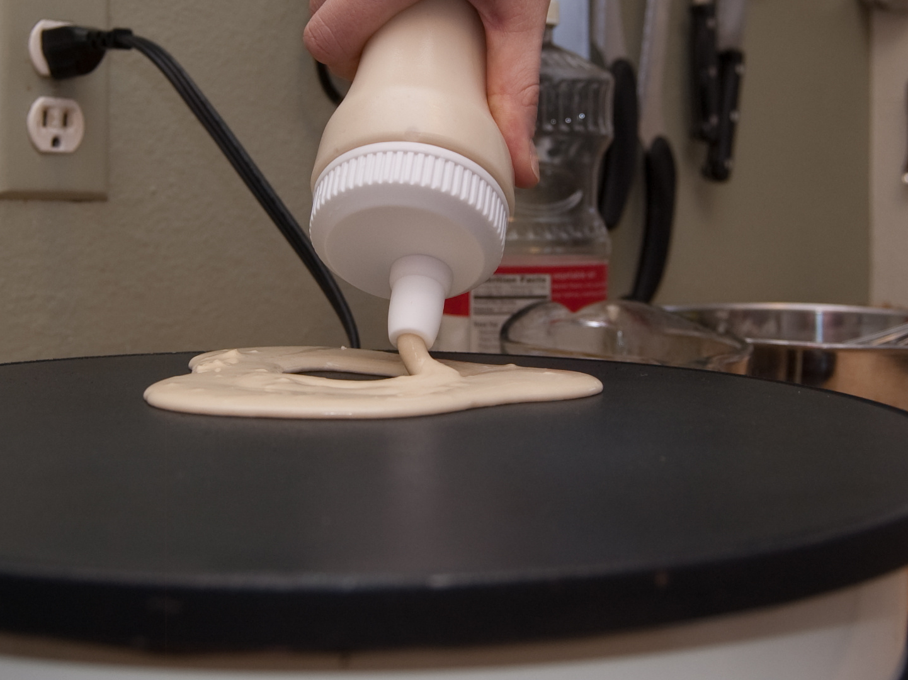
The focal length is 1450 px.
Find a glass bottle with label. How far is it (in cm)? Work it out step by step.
Pixel: (550, 210)
Edge pixels: (500, 350), (595, 66)
Size in pixels = √((595 − 500)² + (350 − 66)²) = 299 px
Real size ≈ 19.2 cm
Distance from the camera = focal length × real size ÷ size in pixels = 1450 × 19.2 ÷ 299 = 93.1 cm
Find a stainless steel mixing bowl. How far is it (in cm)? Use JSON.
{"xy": [887, 370], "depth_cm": 69.5}
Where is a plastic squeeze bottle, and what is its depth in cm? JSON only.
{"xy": [419, 124], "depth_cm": 50.3}
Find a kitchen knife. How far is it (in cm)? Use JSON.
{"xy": [654, 96], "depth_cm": 103.0}
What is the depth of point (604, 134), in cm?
98.1
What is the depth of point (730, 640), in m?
0.352
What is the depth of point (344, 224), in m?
0.511
